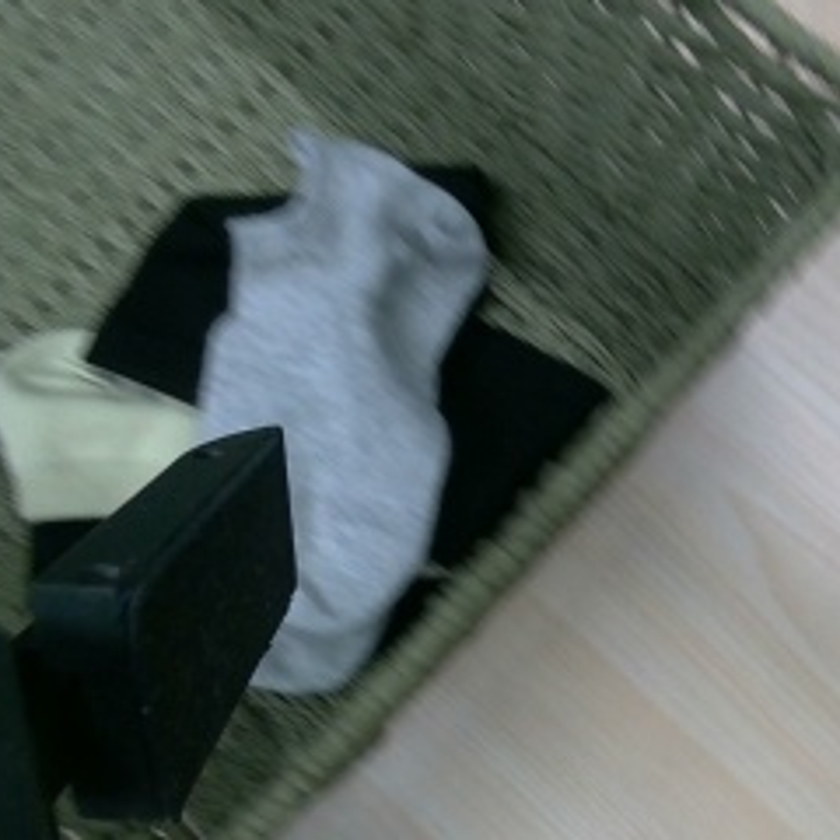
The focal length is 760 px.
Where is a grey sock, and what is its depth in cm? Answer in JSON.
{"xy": [362, 260], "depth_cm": 22.2}
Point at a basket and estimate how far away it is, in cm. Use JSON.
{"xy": [8, 131], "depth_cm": 28.3}
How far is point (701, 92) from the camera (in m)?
0.19
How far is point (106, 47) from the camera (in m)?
0.29
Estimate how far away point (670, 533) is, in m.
0.26
